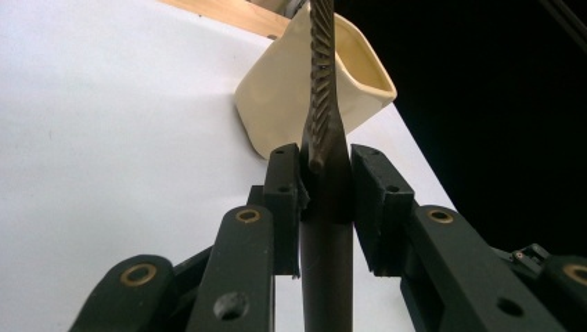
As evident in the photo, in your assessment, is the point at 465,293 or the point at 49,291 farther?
the point at 49,291

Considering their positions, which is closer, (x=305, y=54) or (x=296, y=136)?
(x=305, y=54)

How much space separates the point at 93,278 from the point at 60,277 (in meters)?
0.014

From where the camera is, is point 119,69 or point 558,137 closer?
point 119,69

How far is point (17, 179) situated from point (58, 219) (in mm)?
28

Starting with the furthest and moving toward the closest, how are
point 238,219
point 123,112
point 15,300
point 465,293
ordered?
point 123,112 → point 15,300 → point 238,219 → point 465,293

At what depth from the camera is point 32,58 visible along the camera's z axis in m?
0.183

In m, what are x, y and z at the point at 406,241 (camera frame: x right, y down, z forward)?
(0.030, 0.020, 0.080)

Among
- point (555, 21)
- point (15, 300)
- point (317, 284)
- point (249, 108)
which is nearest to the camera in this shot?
point (317, 284)

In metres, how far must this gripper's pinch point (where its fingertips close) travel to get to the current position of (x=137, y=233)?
0.123

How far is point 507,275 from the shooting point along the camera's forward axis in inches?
2.15

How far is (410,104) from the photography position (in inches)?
48.37

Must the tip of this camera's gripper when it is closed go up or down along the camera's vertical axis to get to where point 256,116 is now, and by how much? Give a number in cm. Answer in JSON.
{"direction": "up", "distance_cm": 4.3}

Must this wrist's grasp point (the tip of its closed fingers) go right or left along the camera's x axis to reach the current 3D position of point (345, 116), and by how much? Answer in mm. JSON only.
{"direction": "right", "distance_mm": 29}

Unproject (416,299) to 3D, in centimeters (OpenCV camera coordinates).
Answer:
(3.0, 3.2, 7.2)

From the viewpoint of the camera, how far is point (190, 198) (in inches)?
8.10

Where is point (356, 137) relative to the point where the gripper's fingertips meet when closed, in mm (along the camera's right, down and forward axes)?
(77, -42, 306)

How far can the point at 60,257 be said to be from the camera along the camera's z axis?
0.474ft

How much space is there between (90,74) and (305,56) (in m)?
0.148

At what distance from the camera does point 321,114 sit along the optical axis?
94mm

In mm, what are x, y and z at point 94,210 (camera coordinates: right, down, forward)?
(-109, 25, 164)

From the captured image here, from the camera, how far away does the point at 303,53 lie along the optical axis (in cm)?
21.5

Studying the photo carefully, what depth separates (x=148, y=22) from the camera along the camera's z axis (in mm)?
263

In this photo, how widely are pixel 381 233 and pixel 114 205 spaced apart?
0.156 m

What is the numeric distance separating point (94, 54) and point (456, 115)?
1174 mm

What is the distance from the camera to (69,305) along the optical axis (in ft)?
0.453

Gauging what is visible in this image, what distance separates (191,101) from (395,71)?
1.184m
